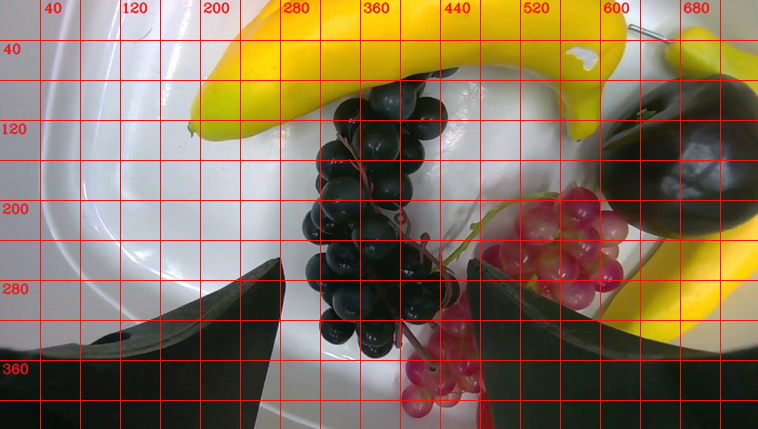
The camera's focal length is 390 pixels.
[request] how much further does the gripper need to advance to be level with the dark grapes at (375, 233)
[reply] 1.0 cm
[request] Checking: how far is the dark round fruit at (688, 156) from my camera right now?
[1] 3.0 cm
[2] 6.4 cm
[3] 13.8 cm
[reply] [3]
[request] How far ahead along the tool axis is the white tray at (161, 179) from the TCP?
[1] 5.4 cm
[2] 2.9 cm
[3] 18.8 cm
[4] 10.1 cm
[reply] [1]
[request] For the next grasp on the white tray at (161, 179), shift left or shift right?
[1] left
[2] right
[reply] [1]
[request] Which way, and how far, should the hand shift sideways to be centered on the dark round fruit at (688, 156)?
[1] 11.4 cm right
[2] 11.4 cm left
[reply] [1]
